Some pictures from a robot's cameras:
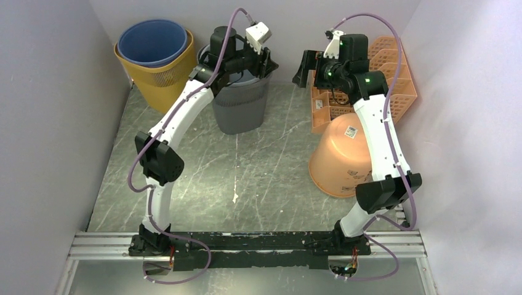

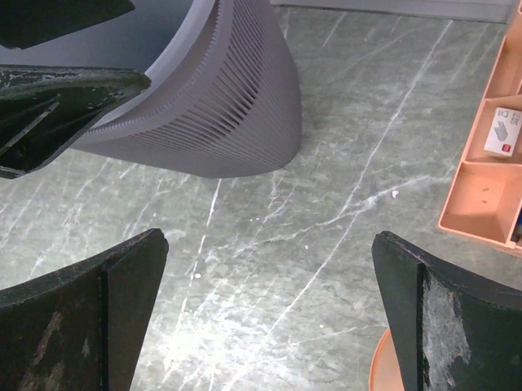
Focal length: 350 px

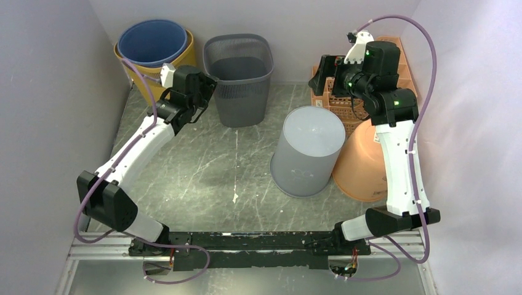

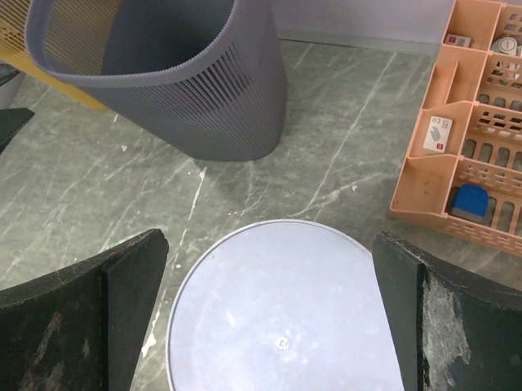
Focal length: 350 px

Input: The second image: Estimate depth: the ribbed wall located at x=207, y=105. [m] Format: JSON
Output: {"value_m": 0.282}
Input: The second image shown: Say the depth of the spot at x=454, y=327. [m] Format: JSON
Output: {"value_m": 0.077}
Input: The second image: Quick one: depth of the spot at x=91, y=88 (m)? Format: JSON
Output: {"value_m": 0.166}
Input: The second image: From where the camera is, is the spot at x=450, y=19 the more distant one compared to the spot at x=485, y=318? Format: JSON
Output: {"value": true}
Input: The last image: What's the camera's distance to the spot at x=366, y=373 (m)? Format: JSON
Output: {"value_m": 0.248}
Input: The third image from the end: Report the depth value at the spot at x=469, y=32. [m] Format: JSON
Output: {"value_m": 0.455}
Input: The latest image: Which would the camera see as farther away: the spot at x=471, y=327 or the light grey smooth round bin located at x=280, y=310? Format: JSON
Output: {"value": "light grey smooth round bin located at x=280, y=310"}
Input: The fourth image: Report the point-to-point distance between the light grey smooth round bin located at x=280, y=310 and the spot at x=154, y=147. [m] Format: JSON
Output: {"value_m": 0.487}
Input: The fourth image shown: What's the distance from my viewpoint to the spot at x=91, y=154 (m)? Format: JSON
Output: {"value_m": 0.709}
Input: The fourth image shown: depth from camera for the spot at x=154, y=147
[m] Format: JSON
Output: {"value_m": 0.675}
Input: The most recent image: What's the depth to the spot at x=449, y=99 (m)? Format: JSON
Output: {"value_m": 0.525}
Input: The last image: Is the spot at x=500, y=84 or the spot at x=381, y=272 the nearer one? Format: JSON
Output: {"value": "spot at x=381, y=272"}
